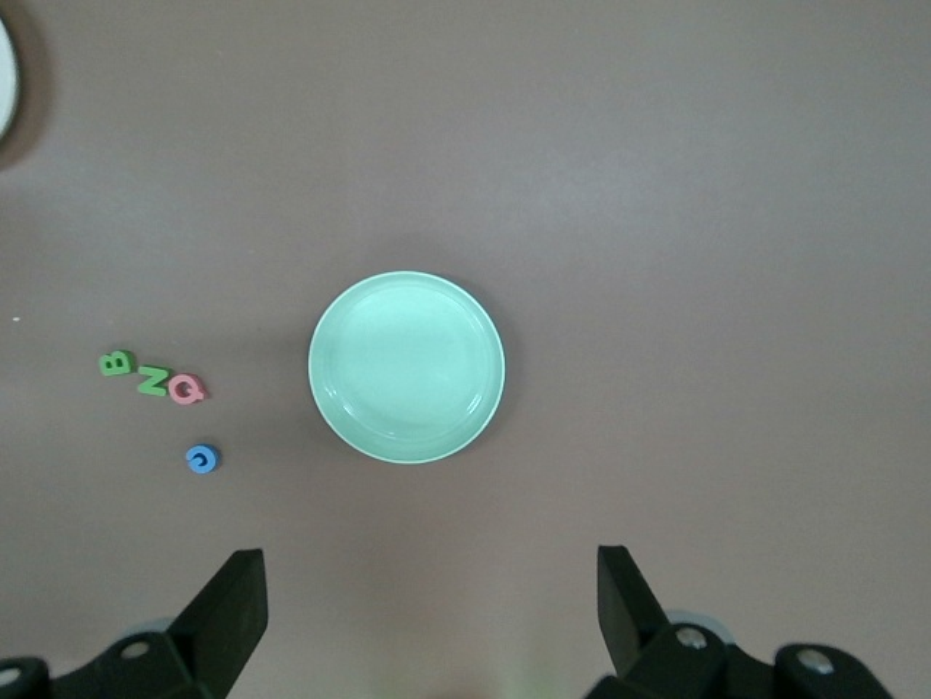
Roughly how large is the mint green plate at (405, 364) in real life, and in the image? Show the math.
Real span ≈ 19.6 cm
Edge pixels: (309, 366), (504, 366)
Apparent span = 504 - 309 = 195 px
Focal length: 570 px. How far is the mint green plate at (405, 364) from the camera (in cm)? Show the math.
Depth = focal length × real span / apparent span = 570 × 19.6 / 195 = 57.3 cm
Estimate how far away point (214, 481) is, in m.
0.620
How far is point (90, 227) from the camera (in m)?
0.574
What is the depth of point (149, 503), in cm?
62.7
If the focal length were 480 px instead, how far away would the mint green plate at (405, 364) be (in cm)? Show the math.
Depth = focal length × real span / apparent span = 480 × 19.6 / 195 = 48.2 cm
